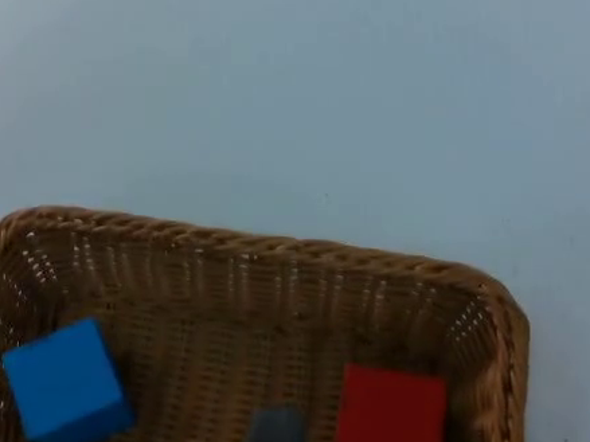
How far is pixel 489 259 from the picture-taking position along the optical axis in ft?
1.662

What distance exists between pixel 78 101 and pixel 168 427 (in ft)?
0.789

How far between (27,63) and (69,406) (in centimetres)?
28.1

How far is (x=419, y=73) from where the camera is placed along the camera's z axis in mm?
574

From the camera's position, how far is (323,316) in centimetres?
46.7

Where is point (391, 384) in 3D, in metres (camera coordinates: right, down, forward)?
(0.047, 0.081, 0.405)

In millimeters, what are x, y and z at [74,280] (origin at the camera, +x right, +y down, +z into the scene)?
(-131, 35, 480)

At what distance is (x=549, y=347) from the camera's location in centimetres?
48.1

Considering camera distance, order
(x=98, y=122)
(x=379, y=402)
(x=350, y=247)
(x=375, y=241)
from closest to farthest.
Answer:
(x=379, y=402), (x=350, y=247), (x=375, y=241), (x=98, y=122)

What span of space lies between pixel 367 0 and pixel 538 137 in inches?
6.29

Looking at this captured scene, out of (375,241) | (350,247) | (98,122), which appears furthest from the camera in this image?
(98,122)

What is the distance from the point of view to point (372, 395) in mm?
402

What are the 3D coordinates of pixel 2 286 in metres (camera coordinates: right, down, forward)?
(-0.163, 0.037, 0.448)

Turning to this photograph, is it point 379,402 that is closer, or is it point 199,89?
point 379,402

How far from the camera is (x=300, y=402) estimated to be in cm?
45.6

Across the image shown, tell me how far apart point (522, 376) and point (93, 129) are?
1.045ft

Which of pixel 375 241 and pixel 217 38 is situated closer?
pixel 375 241

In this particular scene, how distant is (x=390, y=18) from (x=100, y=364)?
1.088 feet

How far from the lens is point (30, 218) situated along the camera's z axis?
45.2 centimetres

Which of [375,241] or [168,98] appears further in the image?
[168,98]

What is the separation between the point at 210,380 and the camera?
18.22 inches

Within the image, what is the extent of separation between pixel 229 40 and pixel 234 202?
0.133 metres

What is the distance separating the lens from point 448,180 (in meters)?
0.533
